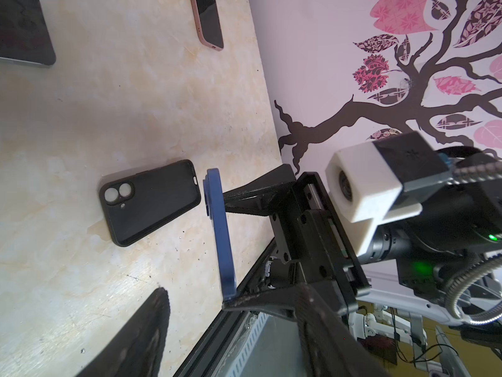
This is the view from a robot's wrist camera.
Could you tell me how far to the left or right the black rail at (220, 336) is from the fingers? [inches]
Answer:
0.7 inches left
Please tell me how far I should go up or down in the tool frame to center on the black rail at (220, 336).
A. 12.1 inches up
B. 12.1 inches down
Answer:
B
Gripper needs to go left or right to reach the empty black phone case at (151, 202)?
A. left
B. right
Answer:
A
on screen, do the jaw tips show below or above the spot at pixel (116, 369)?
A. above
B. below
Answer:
A
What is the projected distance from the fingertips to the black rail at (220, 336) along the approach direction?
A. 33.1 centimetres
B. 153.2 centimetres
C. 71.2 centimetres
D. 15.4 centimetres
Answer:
D
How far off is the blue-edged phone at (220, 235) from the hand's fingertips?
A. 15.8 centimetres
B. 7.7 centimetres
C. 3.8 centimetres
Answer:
C
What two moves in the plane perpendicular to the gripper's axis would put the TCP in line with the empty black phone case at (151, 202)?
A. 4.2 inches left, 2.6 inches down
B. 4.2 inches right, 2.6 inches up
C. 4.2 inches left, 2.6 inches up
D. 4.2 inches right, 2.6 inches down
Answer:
A
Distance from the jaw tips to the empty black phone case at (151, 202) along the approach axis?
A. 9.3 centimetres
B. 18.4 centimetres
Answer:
B
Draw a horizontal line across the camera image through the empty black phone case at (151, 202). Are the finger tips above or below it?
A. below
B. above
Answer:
A
